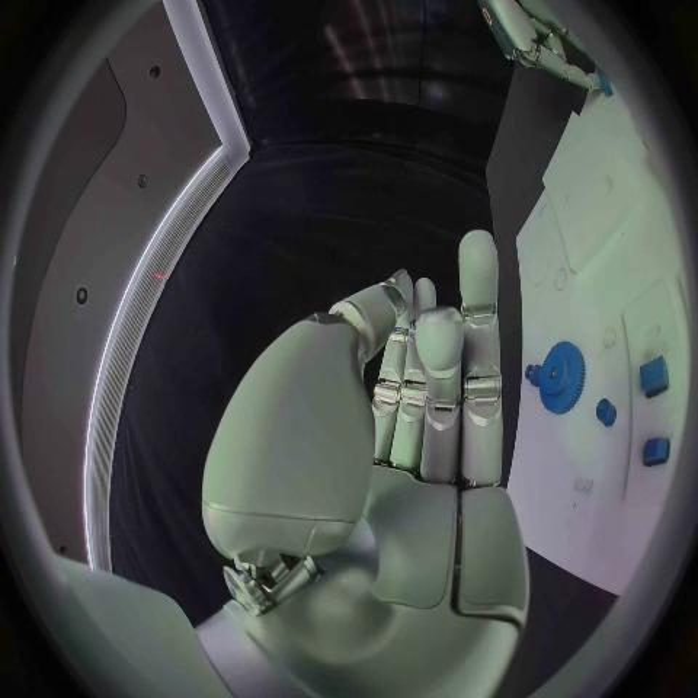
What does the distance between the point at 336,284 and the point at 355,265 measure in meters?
0.09

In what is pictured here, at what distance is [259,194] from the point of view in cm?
93.1

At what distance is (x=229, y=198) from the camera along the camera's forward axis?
1011 mm

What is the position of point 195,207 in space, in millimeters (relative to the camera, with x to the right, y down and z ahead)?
(-1089, -797, 974)

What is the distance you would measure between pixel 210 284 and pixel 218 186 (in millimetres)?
796

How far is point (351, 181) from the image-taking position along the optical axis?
817 mm

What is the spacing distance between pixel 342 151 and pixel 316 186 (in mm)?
287

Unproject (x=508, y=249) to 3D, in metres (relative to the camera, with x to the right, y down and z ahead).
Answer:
(0.318, -0.166, 0.311)

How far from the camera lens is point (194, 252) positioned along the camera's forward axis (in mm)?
926

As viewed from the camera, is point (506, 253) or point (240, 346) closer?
point (506, 253)

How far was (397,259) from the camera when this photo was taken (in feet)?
2.15

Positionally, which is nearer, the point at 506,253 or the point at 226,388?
the point at 506,253

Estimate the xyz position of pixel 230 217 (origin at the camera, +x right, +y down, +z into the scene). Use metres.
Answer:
(-0.716, -0.626, 0.931)

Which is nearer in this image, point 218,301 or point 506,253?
point 506,253

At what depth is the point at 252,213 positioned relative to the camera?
2.919 feet

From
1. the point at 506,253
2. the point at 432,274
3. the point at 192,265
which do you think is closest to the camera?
the point at 506,253

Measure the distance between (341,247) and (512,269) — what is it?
0.57 meters

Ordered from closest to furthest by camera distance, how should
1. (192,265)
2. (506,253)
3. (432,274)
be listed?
(506,253) < (432,274) < (192,265)

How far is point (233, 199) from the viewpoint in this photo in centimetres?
98.9

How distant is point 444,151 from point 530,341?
42.99 inches

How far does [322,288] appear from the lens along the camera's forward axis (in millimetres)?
676

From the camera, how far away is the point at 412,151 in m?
0.83

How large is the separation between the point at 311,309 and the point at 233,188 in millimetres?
1102
